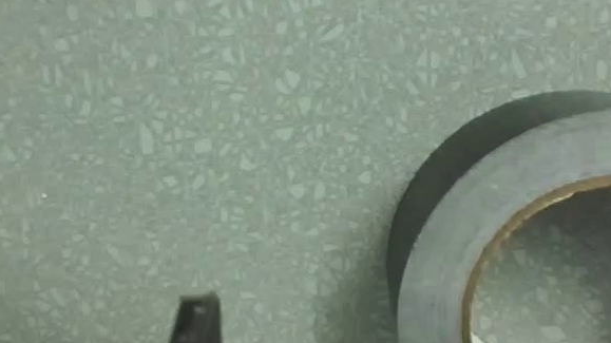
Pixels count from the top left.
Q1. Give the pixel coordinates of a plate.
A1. I can't answer that: there isn't a plate in the photo.

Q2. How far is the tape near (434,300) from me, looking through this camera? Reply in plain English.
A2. About 0.215 meters.

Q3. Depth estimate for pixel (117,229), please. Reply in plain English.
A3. 0.270 meters or so.

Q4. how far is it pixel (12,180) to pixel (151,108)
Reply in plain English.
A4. ~0.057 meters

